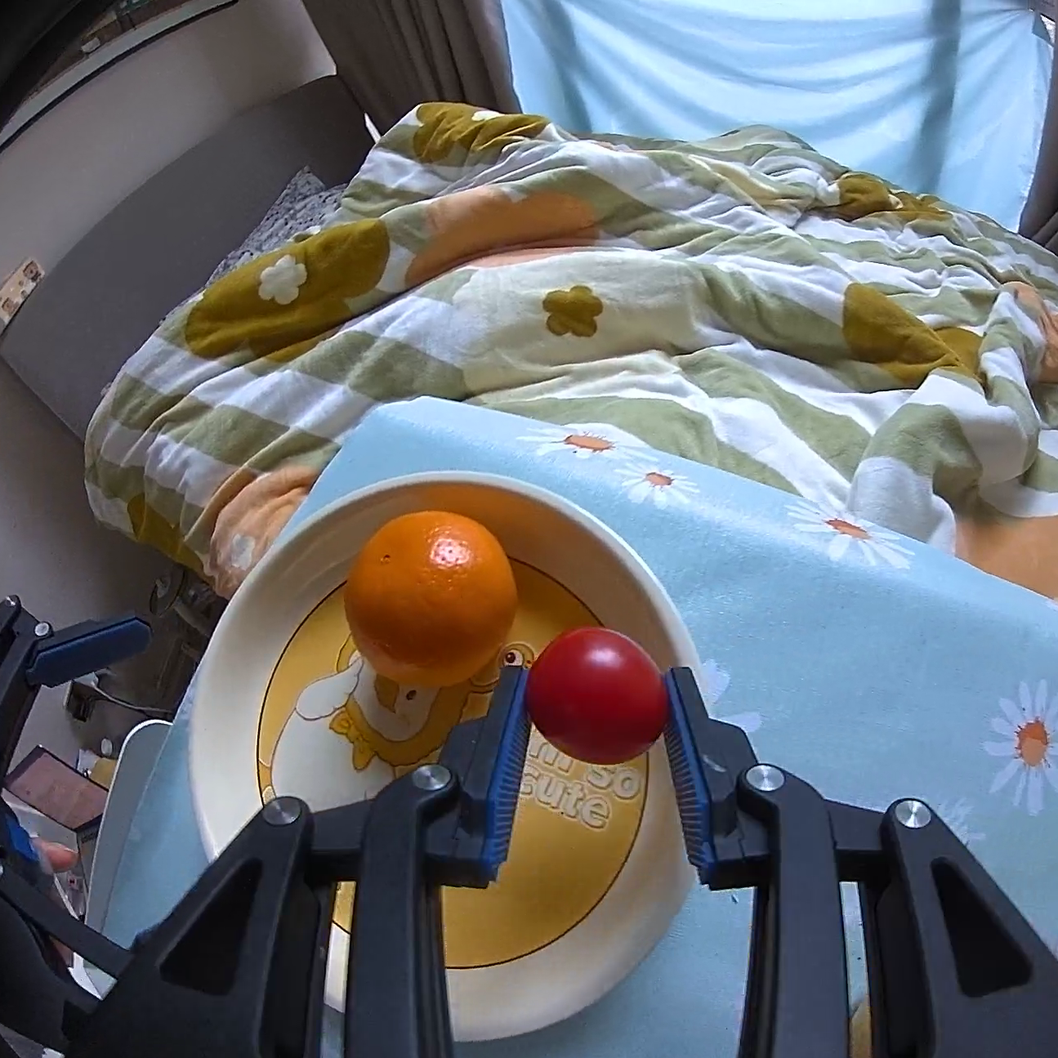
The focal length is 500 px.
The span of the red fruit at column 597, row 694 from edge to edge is 3 cm.
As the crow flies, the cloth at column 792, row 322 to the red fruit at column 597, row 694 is 51 cm.
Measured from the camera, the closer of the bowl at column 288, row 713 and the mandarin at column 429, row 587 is the mandarin.
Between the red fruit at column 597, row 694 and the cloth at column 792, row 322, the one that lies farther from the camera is the cloth.
